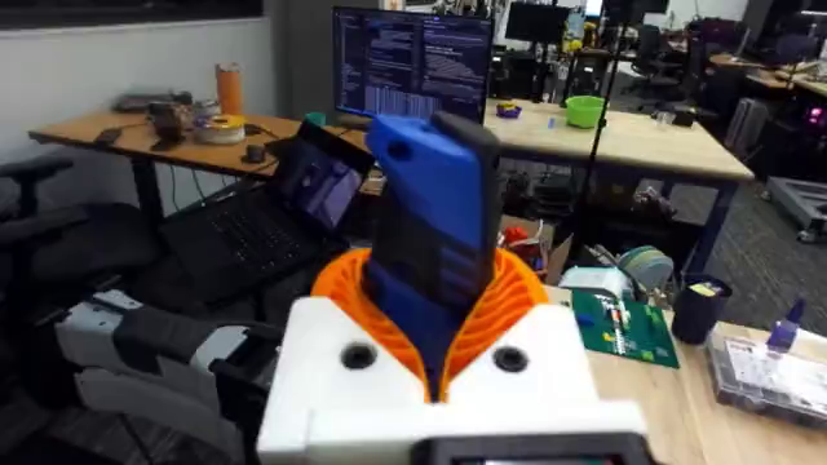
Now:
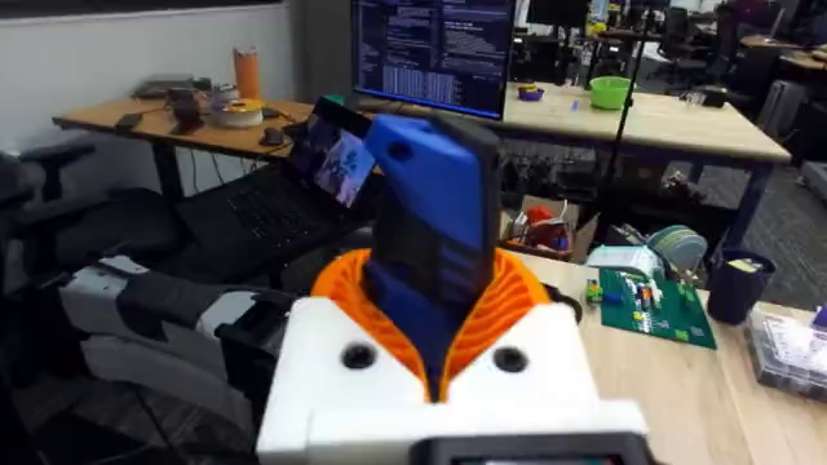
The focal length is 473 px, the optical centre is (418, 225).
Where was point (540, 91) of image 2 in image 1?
[518, 108]
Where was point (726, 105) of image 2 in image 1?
[695, 124]
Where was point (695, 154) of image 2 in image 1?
[665, 172]
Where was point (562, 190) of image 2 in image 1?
[540, 205]
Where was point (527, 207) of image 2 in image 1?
[505, 226]
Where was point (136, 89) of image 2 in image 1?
[115, 103]
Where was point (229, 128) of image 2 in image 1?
[211, 144]
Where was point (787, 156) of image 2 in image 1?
[751, 176]
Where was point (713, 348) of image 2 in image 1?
[677, 367]
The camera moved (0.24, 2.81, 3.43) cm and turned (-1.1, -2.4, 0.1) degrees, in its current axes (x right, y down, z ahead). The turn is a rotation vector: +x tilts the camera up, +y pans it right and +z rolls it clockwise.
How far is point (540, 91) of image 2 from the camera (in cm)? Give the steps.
In image 1: (518, 108)
Lens distortion: small
With the camera's turn undone = (518, 108) rotated by (1.1, 2.4, -0.1) degrees = (539, 97)
Shift in y = 97 − 91 = 6 px, too small to triangulate
Estimated depth ≈ 285.9 cm
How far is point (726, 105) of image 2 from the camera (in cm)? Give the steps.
In image 1: (695, 124)
Lens distortion: small
With the camera's turn undone = (695, 124) rotated by (1.1, 2.4, -0.1) degrees = (723, 111)
Shift in y = 111 − 105 = 6 px, too small to triangulate
Estimated depth ≈ 297.8 cm
